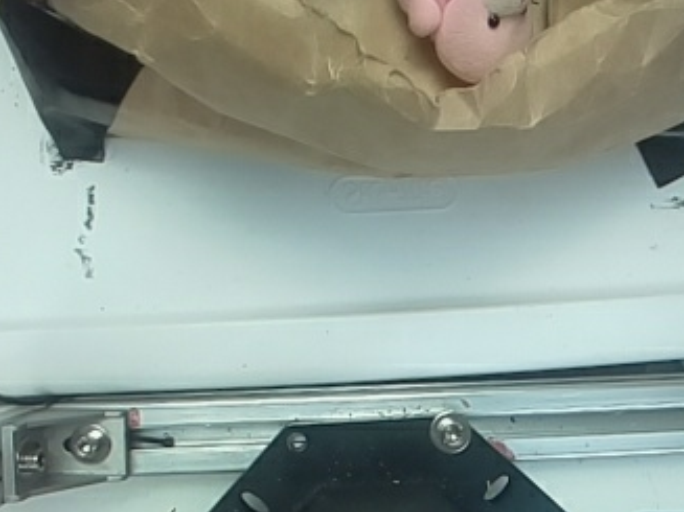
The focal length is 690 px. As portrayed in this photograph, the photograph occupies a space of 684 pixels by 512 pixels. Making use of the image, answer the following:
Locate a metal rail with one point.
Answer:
(557, 425)

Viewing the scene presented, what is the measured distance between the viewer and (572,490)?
11.60 inches

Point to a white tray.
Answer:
[367,268]

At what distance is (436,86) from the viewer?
0.946ft

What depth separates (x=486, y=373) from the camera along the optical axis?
292 millimetres

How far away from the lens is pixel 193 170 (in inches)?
11.74
